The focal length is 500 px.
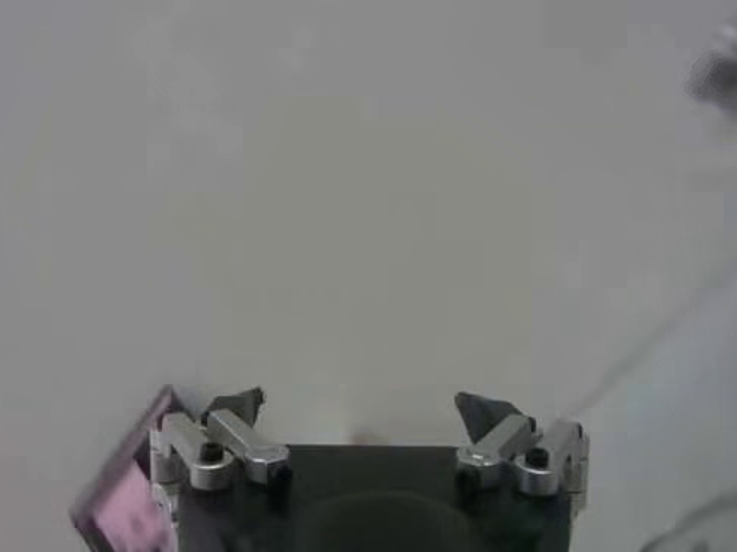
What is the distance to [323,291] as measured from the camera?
2.355 ft

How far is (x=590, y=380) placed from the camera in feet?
2.107

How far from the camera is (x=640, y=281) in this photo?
612mm

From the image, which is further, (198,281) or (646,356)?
(198,281)

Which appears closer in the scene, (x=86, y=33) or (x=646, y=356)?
(x=646, y=356)

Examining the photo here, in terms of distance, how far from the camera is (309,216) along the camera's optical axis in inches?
27.86

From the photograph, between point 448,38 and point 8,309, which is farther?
point 8,309

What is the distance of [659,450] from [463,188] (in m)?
0.361

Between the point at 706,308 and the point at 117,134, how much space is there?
84.8 cm

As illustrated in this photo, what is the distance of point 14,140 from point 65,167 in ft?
0.388

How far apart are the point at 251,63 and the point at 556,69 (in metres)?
0.408

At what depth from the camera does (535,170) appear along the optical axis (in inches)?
24.58

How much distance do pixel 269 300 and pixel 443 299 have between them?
0.853 feet

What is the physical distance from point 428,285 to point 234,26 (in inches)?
18.11

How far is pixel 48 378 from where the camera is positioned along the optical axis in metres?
0.880

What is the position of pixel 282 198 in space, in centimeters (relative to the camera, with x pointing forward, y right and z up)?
(71.4, -12.5, 11.2)

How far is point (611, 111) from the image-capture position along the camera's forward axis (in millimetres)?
594

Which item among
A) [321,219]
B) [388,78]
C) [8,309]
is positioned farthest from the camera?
[8,309]

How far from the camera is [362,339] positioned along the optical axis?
0.712 m

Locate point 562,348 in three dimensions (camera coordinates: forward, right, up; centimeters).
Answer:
(64.6, 24.8, -9.3)

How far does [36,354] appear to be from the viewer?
879 millimetres

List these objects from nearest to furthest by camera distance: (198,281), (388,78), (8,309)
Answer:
(388,78) → (198,281) → (8,309)

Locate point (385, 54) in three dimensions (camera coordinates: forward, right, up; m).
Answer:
(0.650, 0.021, 0.290)
